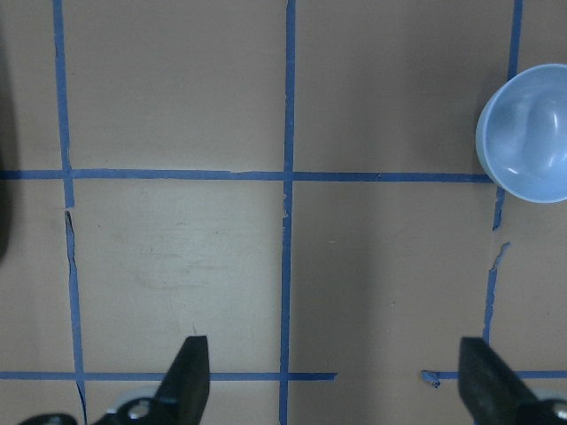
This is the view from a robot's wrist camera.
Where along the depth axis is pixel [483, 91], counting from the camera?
44.7 centimetres
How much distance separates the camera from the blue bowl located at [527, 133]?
45.1 centimetres
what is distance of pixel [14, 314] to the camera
47.5 centimetres
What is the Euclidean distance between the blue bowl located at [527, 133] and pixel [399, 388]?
33.1 centimetres
